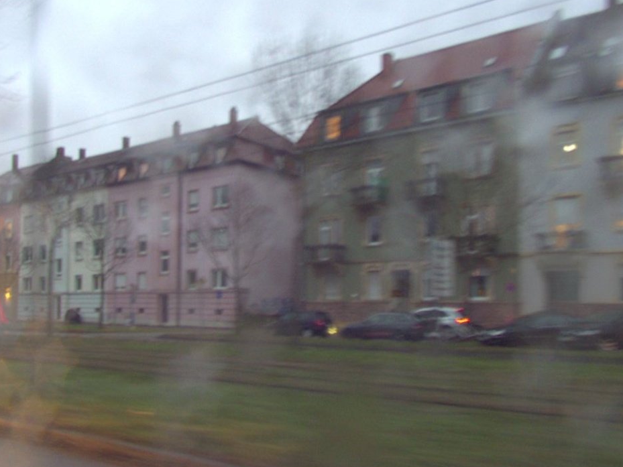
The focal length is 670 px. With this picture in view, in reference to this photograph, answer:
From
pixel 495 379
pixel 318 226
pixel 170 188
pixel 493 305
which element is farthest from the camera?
pixel 170 188

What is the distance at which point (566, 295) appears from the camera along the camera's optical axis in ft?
119

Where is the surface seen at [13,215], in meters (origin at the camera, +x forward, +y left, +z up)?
(67.81, 31.40, 1.98)

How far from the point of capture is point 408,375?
13.6 metres

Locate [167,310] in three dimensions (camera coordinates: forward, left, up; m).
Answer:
(53.36, 11.78, -6.08)

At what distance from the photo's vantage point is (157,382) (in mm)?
10715

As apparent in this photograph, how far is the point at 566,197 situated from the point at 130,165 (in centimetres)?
3685

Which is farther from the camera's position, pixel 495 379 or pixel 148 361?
pixel 148 361

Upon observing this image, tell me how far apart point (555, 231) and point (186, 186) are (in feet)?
92.0

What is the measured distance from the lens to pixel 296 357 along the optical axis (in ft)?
59.5

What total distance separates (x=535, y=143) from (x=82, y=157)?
48.1m

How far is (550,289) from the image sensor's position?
3647 centimetres

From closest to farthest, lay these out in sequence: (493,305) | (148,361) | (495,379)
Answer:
(495,379), (148,361), (493,305)

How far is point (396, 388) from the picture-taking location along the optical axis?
11.3m

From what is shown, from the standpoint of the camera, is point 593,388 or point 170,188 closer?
point 593,388

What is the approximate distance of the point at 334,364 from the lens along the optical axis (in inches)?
645

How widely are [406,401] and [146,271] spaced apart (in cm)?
4792

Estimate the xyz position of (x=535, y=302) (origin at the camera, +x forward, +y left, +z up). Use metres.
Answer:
(36.79, -11.72, -3.62)

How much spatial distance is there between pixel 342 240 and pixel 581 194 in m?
14.3

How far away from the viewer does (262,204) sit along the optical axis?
171 ft

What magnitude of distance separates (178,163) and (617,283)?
3335 cm

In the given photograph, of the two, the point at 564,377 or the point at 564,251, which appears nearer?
the point at 564,377

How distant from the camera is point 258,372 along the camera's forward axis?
1350cm
